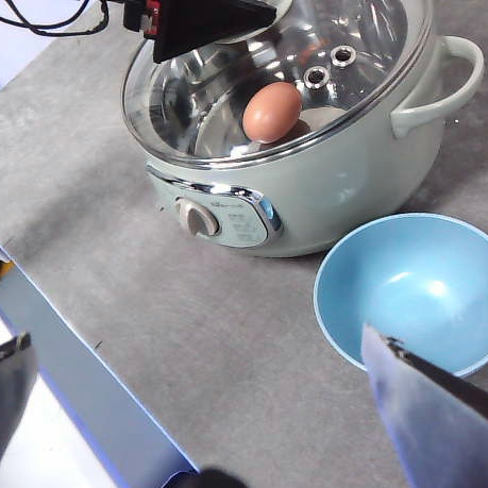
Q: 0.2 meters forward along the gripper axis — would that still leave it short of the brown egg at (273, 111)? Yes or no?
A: yes
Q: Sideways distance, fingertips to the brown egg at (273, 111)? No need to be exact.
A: 0.06 meters right
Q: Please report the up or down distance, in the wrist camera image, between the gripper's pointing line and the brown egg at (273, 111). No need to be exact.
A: 0.04 meters up
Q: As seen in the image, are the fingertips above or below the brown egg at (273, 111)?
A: below
